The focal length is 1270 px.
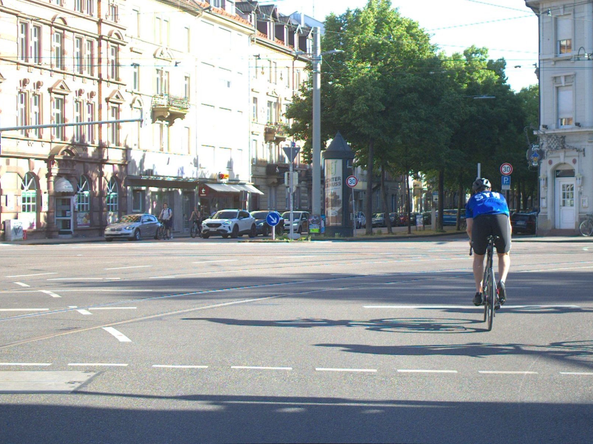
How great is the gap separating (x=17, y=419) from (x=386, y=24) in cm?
6197

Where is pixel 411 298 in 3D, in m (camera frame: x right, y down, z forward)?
(1.67, 1.10, 18.46)

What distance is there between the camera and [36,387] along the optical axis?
9.49 meters

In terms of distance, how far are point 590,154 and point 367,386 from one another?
4960cm

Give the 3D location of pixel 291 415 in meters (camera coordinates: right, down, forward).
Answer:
(-0.03, 1.33, 8.81)

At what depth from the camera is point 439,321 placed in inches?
600

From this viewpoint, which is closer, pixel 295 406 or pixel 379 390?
pixel 295 406

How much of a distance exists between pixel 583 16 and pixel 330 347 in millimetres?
48631

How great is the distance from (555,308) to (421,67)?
53241 millimetres

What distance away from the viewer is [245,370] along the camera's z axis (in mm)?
10772

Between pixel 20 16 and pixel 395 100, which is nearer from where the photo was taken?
pixel 20 16

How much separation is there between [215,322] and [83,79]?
2256 inches

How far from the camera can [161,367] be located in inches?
429

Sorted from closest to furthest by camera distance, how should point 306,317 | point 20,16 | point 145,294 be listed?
point 306,317, point 145,294, point 20,16

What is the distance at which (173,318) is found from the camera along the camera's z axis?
15.2 meters

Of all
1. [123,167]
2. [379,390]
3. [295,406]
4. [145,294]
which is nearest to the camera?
[295,406]

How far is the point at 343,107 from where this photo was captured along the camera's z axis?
6869 centimetres

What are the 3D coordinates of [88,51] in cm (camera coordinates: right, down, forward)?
(-1169, -950, 7134)

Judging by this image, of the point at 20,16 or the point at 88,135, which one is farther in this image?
the point at 88,135

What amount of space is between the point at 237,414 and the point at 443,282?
44.1 feet

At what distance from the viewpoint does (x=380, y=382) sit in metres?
10.3

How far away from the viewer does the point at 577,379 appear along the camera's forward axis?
10.7m

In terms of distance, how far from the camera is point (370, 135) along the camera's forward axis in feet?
232
